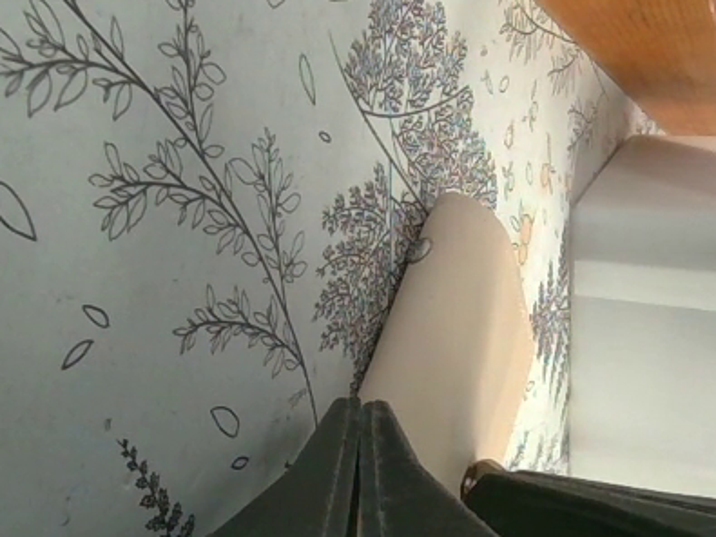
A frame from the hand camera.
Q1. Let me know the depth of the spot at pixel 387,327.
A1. 17.0 centimetres.

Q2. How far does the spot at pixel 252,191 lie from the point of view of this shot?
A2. 12.6 centimetres.

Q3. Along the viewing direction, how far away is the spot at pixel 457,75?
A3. 19.3 centimetres.

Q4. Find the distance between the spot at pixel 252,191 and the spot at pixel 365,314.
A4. 4.7 centimetres.

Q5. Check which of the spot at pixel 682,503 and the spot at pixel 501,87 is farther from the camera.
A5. The spot at pixel 501,87.

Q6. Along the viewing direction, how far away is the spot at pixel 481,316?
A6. 18.3 centimetres.

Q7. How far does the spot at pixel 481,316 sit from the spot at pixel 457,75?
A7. 5.9 centimetres.

